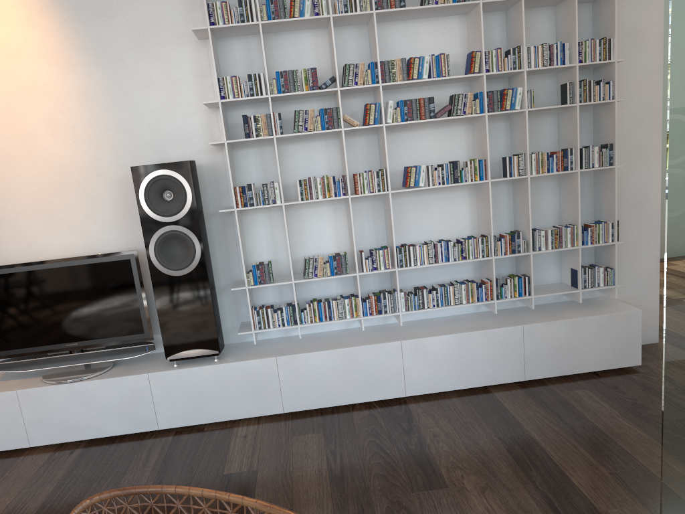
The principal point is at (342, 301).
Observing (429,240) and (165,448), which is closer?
(165,448)

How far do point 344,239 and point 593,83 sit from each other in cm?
148

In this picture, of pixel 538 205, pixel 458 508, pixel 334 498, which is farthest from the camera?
pixel 538 205

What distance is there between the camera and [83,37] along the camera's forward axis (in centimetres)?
291

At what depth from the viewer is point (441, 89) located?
3112 mm

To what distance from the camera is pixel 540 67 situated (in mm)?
2911

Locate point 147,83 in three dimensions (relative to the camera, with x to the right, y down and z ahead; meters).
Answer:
(-0.98, -1.10, 2.98)

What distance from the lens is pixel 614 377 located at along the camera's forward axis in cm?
310

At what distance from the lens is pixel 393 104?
114 inches

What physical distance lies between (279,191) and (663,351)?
216cm

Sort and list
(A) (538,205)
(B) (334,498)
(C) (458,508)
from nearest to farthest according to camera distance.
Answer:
(C) (458,508), (B) (334,498), (A) (538,205)

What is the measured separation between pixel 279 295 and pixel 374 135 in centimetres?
100

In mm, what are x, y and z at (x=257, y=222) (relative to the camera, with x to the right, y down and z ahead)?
(-459, -425, 3181)

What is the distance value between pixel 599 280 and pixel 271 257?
5.84ft

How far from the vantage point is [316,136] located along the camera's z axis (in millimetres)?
3110

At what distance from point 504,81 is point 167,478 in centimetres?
258

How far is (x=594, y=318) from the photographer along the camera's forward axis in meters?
3.09

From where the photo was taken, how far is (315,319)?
10.2 feet

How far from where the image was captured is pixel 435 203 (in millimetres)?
3242

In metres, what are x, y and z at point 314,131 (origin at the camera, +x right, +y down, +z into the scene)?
(-0.15, -0.89, 3.10)

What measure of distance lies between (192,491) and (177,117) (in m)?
2.44

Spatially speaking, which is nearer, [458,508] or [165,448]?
[458,508]
